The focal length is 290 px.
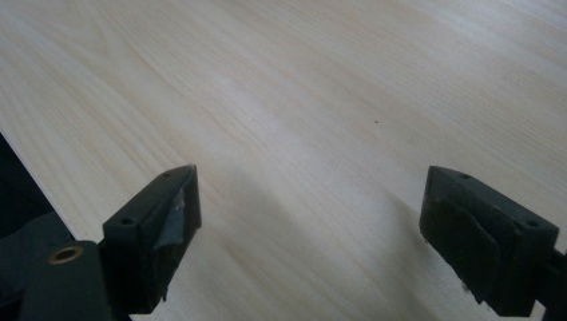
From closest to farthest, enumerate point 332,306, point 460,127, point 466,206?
point 466,206 → point 332,306 → point 460,127

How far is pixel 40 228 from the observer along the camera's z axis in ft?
0.733

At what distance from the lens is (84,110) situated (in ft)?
0.464

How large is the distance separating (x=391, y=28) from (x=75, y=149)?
16.5 centimetres

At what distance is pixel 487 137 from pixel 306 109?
78mm

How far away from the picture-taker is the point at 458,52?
142mm

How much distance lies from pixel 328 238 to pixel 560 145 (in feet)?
0.344

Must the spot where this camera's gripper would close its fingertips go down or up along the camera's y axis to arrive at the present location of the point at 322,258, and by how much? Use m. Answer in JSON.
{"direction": "down", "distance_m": 0.030}

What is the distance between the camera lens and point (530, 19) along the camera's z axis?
14.8 cm

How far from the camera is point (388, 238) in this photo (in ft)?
0.359

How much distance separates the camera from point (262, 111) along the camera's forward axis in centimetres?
13.5

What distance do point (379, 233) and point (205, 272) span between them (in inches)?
2.66

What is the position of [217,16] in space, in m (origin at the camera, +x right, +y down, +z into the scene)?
(-0.037, -0.080, 0.162)

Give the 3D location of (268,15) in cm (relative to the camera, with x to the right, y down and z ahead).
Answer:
(-0.8, -8.0, 16.0)

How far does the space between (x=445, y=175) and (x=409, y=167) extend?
0.038m

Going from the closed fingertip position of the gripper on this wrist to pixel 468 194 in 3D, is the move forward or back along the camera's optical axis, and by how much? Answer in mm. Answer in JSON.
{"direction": "back", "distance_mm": 38}

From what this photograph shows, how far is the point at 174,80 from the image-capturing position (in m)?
0.146

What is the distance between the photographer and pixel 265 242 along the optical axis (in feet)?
0.369

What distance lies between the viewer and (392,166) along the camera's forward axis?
121 millimetres

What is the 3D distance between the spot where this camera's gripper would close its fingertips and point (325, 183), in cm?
1.2

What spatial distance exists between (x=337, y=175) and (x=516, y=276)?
67mm

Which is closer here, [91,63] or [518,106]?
[518,106]

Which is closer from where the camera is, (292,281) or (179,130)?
(292,281)

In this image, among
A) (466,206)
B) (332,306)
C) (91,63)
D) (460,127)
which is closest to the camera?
(466,206)

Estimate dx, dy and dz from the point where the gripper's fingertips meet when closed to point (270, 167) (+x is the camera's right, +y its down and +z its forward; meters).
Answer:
(-0.014, -0.003, 0.012)

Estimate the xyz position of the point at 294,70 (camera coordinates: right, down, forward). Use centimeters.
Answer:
(0.6, -4.4, 14.3)
